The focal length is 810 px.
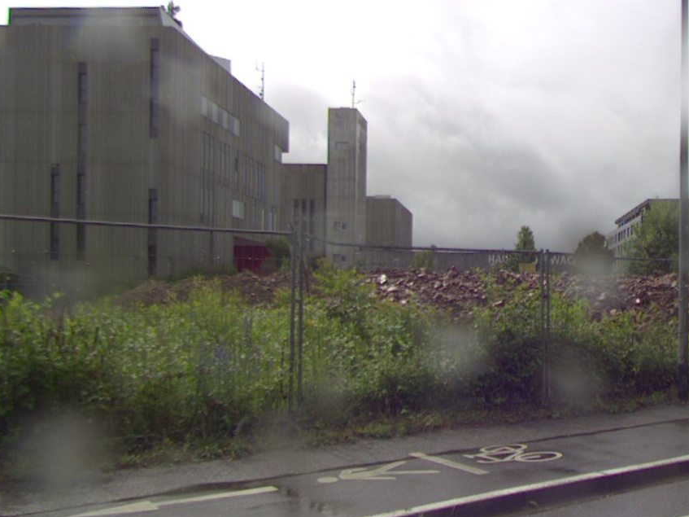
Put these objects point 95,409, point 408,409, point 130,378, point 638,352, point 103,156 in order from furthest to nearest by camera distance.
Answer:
point 103,156, point 638,352, point 408,409, point 130,378, point 95,409

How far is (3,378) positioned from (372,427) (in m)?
3.31

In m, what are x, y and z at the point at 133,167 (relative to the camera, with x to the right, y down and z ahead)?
(-17.87, -7.48, 74.47)

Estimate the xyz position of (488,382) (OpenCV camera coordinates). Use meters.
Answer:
(1.72, 1.42, 9.45)

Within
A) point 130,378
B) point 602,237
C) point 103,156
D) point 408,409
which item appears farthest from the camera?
point 103,156

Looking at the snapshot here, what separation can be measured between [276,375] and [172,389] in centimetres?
111

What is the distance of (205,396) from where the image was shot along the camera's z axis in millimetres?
7762

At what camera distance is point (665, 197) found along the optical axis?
5791cm

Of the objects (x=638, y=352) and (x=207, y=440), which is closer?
(x=207, y=440)

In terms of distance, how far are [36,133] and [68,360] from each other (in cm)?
7361

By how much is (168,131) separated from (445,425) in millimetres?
68593

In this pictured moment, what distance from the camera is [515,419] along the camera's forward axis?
895 cm

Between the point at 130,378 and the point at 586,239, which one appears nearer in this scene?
the point at 130,378

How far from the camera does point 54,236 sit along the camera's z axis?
75686 mm

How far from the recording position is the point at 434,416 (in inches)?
342

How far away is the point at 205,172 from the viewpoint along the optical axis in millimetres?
82611

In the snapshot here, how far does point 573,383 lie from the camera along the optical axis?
10.1 metres

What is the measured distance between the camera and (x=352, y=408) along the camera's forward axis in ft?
28.8

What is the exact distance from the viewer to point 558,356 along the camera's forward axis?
10135 millimetres

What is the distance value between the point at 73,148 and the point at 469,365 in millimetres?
71120

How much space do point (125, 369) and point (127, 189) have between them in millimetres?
68551

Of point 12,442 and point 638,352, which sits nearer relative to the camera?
point 12,442

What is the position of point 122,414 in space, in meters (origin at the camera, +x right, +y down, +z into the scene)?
(-1.94, 1.35, 7.56)
